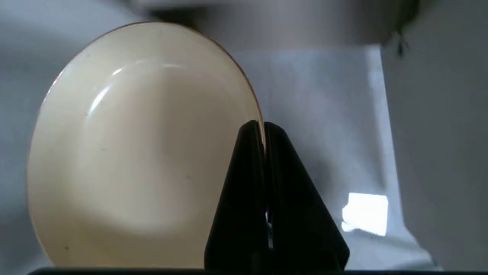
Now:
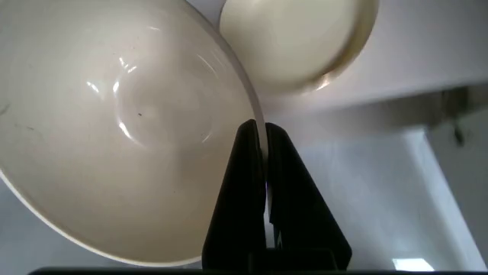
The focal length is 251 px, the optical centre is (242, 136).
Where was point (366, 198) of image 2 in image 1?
[323, 111]
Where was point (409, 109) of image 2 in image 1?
[373, 29]
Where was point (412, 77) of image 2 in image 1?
out of view
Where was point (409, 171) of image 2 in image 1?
[363, 91]
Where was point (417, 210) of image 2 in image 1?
[361, 123]
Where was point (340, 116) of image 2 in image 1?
[314, 29]
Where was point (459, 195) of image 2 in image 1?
[389, 102]
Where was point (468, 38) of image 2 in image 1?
out of view
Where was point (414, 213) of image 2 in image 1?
[358, 126]
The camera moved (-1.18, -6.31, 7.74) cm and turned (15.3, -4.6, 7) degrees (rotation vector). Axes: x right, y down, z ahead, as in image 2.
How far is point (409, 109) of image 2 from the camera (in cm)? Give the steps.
Match in image 1: (373, 29)
Lens distortion: small
Corrected for the turn = (373, 29) rotated by (-15.3, 4.6, -7) degrees = (378, 83)
Shift in x = 378 - 409 = -31 px
Pixels from centre = 378 - 242 = 136 px
Depth = (focal length · move right - pixels from centre · move ahead) / shift = (251 · (-1.18) - 136 · 7.74) / (-31) = (-296.18 - 1052.64) / (-31) = -1348.82 / (-31) = 43.5 cm
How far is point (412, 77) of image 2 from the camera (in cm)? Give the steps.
Match in image 1: out of view, so can't triangulate
Depth ≈ 21.4 cm
